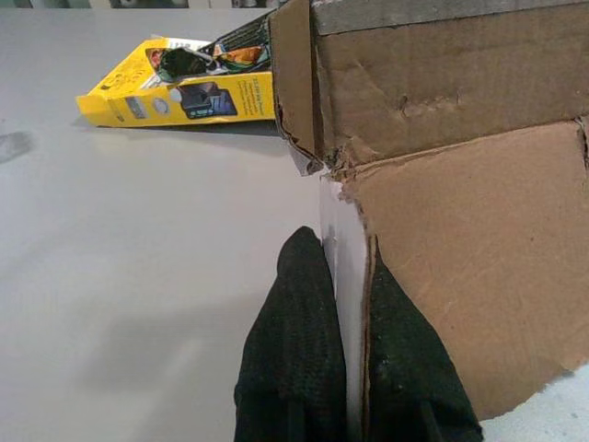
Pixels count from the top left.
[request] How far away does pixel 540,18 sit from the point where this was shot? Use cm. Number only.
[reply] 11.9
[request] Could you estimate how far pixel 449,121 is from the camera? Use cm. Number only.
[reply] 12.4
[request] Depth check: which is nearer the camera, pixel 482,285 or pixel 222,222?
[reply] pixel 482,285
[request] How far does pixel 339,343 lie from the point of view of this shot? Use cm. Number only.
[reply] 6.6
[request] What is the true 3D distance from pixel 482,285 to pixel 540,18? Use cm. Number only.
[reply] 8.9
